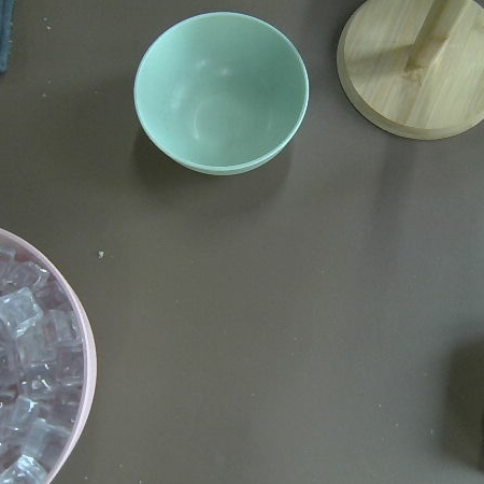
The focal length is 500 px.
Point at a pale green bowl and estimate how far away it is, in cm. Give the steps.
Position in the image: (221, 87)
Edge pixels: (155, 42), (287, 141)
Size in the image = √((287 − 155)² + (141 − 42)²) = 165 px
True size ≈ 13.2 cm
Depth = focal length × true size ÷ size in the image = 500 × 13.2 ÷ 165 = 40.0 cm
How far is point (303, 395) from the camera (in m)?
0.389
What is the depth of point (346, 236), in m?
0.415
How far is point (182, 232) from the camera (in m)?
0.416
